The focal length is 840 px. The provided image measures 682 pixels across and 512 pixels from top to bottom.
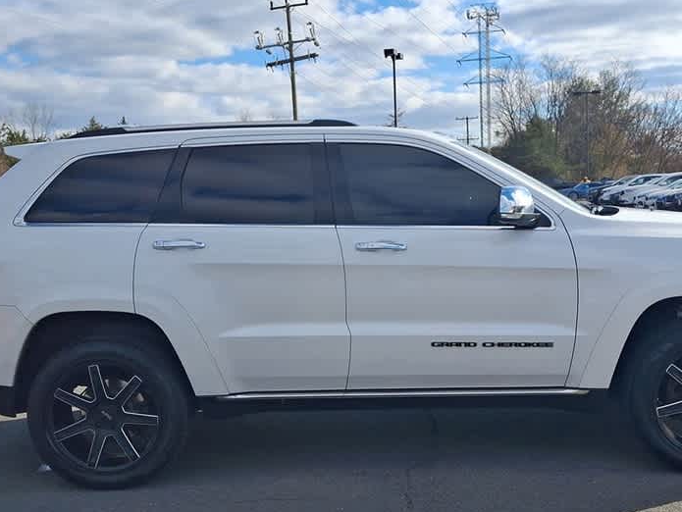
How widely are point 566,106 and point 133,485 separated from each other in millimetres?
71587

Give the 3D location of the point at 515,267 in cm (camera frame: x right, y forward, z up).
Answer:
(97, 463, -6)

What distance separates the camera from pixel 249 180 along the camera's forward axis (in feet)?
16.0

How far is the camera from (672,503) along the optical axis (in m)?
4.25

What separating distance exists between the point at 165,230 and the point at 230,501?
1560 millimetres

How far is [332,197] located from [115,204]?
1245 millimetres

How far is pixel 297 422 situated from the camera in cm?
614

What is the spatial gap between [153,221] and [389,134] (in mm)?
1439

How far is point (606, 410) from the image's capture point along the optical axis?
480 centimetres

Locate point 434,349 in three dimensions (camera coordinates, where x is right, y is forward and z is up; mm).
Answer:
(521, 4647, -523)

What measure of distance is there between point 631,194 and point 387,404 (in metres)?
35.6

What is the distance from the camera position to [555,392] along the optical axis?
4.70 meters

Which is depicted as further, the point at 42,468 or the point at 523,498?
the point at 42,468

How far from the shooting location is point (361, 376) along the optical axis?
186 inches

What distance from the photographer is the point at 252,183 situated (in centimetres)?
487

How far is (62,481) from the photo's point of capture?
5.07m

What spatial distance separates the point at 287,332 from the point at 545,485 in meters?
1.69

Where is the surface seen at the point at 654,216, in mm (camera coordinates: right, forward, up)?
(1939, 5121, 247)

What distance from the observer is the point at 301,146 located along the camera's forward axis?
4.94 meters
